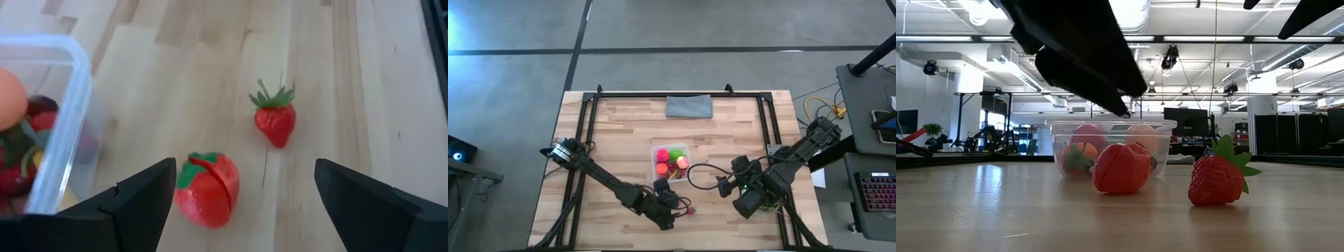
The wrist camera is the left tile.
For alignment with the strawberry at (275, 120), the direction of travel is right.
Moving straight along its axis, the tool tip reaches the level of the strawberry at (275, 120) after 59 millimeters.
